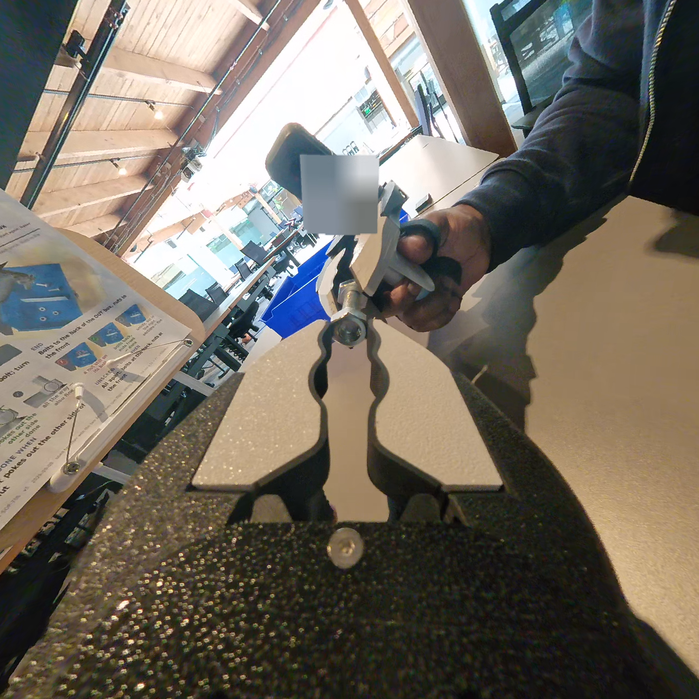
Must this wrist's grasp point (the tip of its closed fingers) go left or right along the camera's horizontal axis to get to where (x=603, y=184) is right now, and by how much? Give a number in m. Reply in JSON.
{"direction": "right", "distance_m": 0.257}

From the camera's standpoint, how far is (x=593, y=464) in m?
0.159

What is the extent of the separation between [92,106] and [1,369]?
5.440m

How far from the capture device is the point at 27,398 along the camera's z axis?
0.924 feet

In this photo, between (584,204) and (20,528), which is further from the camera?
(584,204)

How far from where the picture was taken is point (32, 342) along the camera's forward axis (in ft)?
1.002

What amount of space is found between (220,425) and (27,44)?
2944 millimetres

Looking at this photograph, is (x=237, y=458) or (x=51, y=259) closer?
(x=237, y=458)

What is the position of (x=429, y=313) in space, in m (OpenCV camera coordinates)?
(0.068, -0.031, 0.250)

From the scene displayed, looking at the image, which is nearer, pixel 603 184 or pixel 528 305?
pixel 528 305

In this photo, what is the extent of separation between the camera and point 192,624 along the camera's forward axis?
0.134 feet

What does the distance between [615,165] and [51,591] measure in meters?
2.497

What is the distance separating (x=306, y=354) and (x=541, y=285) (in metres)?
0.276

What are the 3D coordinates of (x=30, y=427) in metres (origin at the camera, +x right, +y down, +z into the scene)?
(-0.296, 0.072, 0.272)

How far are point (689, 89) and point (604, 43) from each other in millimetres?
123

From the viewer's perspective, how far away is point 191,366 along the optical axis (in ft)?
6.505

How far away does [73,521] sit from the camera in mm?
1222

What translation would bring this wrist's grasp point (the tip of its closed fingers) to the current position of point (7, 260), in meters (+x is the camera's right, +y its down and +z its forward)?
(-0.376, -0.086, 0.180)

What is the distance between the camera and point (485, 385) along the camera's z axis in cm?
24.1

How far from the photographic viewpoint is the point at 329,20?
4626 mm

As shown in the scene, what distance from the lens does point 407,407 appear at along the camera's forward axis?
0.265ft

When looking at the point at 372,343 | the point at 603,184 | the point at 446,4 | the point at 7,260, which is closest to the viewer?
the point at 372,343

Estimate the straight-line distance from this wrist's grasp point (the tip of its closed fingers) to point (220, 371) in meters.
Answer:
4.811

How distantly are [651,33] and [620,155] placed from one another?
0.092m

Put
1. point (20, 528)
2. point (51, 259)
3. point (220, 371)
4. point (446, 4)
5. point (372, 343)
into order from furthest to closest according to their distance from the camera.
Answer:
point (220, 371) > point (446, 4) > point (51, 259) > point (20, 528) > point (372, 343)

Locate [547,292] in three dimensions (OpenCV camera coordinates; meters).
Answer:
(0.182, -0.052, 0.270)

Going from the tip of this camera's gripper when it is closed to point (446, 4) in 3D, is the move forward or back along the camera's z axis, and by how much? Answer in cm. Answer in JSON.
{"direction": "forward", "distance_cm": 111.4}
